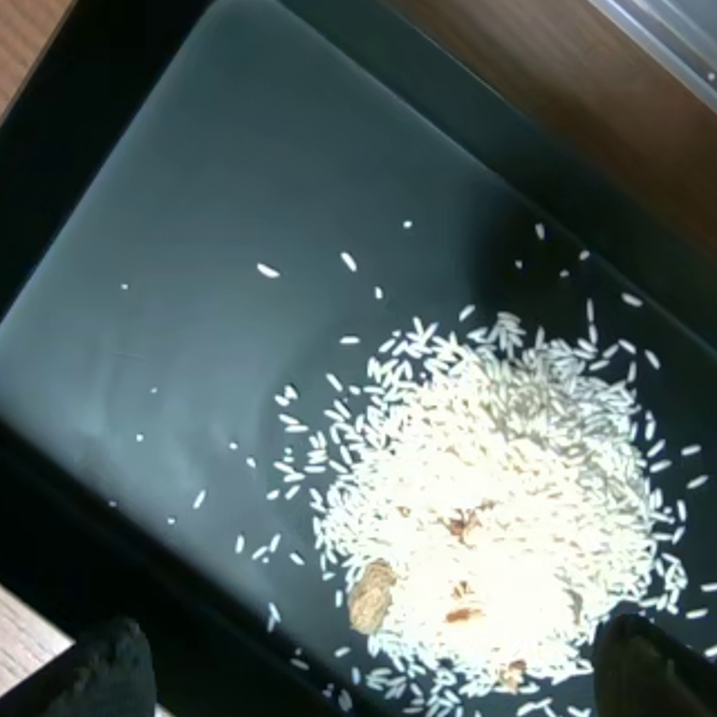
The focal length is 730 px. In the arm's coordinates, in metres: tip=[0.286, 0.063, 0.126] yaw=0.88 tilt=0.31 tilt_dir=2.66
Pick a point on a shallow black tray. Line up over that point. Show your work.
Shallow black tray: at (283, 153)
Spot straight below the gripper: (392, 443)
Gap right in the image ~ -0.033 m
Gap up in the image ~ 0.087 m
Image right, in the arm's axes = (cos(yaw), sin(yaw)) = (cos(0.88), sin(0.88)) = (0.637, 0.771)
Image up, in the arm's axes = (-sin(yaw), cos(yaw)) = (-0.771, 0.637)
Move = gap right * image right + gap up * image up = -0.033 * (0.637, 0.771) + 0.087 * (-0.771, 0.637) = (-0.088, 0.030) m
Goal = tip + move = (0.286, 0.063) + (-0.088, 0.030) = (0.198, 0.093) m
Distance to move = sqrt((-0.088)**2 + 0.030**2) = 0.093 m
Lined up before the move (within 0.02 m)? 0.093 >= 0.02, so no
